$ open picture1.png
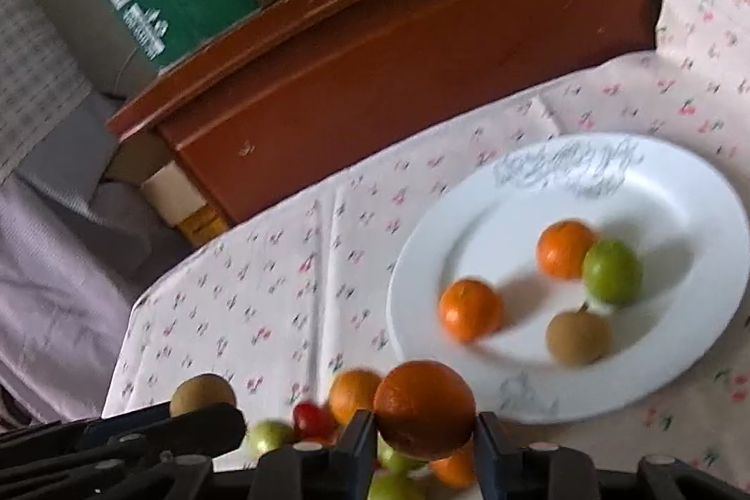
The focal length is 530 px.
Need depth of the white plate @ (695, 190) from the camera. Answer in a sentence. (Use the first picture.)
The camera is 26.8 cm from the white plate @ (695, 190).

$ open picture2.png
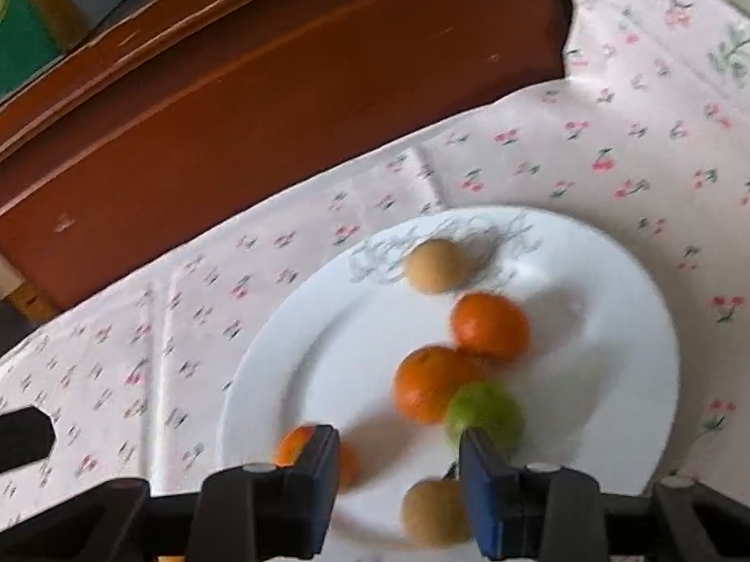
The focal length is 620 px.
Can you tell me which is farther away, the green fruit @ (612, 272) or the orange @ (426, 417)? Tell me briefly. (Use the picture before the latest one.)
the green fruit

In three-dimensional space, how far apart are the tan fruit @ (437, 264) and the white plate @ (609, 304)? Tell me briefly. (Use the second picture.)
Just about 8.1 cm.

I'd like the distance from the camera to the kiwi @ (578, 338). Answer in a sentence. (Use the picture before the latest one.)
The depth is 22.8 cm.

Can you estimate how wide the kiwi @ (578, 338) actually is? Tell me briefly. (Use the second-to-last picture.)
Something like 3.0 cm.

